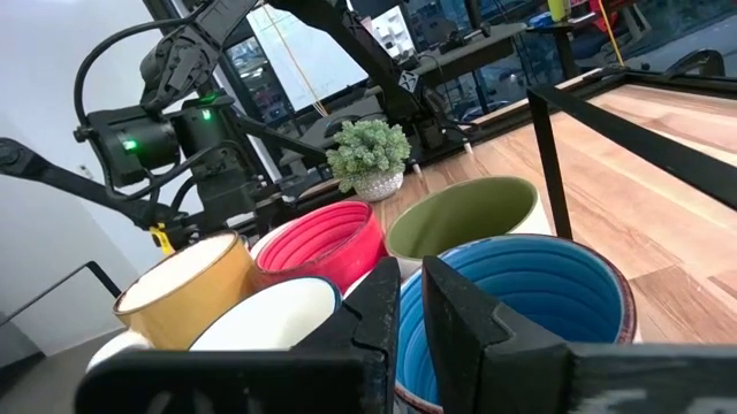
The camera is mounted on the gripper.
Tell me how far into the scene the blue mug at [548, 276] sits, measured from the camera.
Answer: 0.148 m
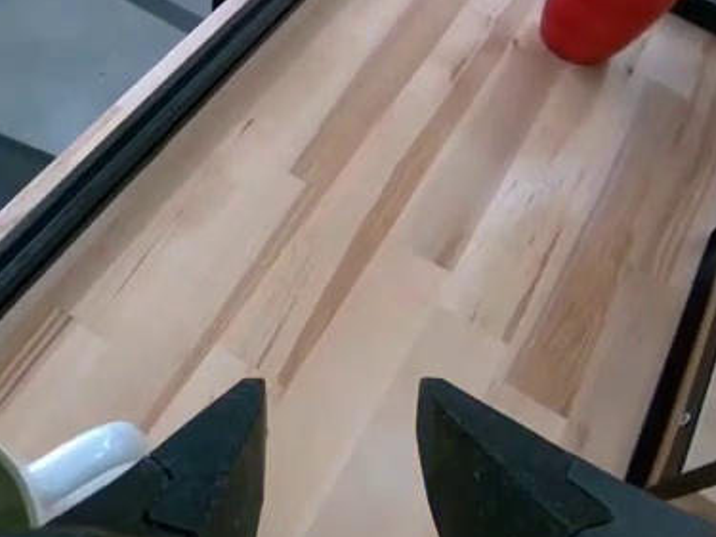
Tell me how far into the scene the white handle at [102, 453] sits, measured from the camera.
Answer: 0.213 m
